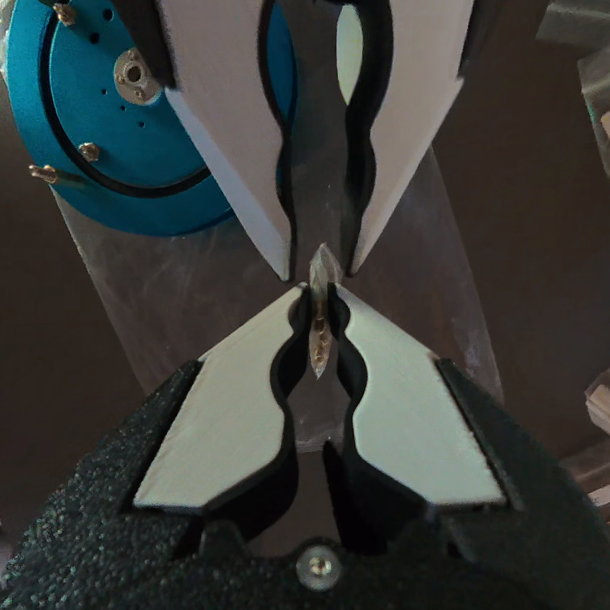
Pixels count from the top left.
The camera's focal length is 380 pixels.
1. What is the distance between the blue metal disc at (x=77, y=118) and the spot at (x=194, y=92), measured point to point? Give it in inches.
Approx. 4.4 inches
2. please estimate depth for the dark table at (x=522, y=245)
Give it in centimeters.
Approx. 16.2 centimeters
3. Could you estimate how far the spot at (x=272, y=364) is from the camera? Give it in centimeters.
Approx. 9.3 centimeters
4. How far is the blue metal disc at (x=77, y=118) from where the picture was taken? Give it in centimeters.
Approx. 16.7 centimeters
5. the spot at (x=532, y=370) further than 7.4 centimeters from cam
Yep
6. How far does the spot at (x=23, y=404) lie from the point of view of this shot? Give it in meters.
Approx. 0.220 meters
